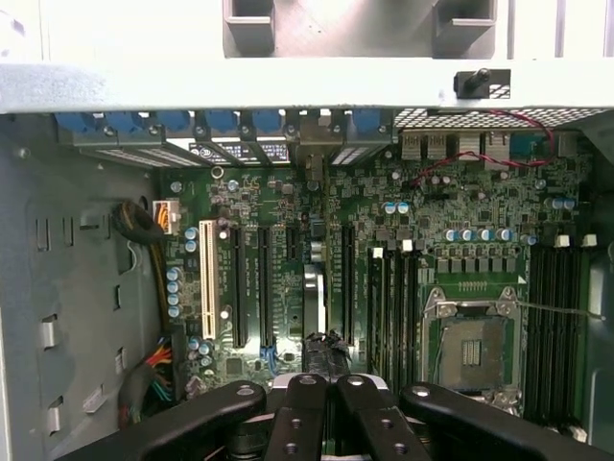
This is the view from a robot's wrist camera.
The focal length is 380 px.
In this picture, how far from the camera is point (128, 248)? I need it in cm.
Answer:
23.7 cm
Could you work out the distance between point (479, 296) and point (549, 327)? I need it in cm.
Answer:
6.0 cm
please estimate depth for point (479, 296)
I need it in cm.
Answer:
28.6 cm
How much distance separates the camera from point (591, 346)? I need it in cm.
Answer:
28.8 cm
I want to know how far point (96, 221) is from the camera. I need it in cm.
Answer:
20.2 cm
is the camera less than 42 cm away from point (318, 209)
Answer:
yes
